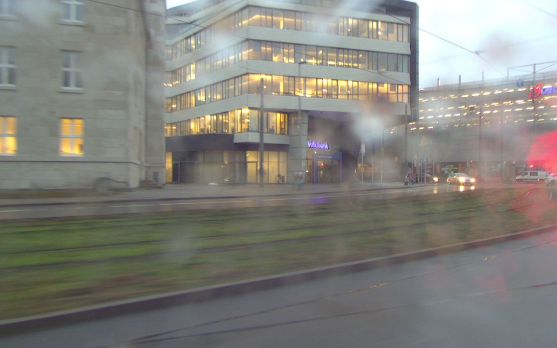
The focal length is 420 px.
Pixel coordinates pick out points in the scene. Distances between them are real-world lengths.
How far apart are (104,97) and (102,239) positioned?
55.6 ft

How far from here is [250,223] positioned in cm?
1030

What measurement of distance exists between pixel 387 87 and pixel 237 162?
22002 mm

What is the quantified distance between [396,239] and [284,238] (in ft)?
6.96

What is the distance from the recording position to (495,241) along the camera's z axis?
8.63 meters

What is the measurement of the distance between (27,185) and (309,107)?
109ft

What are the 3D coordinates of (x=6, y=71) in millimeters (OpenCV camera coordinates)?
(-17284, -6277, 26463)

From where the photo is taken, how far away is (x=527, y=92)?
21294 mm

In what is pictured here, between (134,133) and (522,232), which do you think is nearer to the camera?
(522,232)

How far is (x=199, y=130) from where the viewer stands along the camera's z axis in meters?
48.3

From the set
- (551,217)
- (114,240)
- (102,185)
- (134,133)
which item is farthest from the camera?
(134,133)

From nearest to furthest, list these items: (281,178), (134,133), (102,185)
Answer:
(102,185) → (134,133) → (281,178)

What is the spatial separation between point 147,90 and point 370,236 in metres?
30.7

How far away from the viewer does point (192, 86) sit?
55934 millimetres

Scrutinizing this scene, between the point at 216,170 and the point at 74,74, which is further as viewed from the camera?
the point at 216,170

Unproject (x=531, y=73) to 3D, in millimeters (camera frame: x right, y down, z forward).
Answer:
(12784, -4889, 21099)

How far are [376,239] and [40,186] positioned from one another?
793 inches

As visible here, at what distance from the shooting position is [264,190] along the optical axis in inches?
945

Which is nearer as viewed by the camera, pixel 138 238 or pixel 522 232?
pixel 138 238

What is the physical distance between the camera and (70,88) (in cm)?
2233

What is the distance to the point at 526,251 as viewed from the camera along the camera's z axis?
7601 mm

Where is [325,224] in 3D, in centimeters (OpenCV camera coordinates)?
(117, 120, 1041)

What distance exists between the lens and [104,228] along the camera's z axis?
928 centimetres
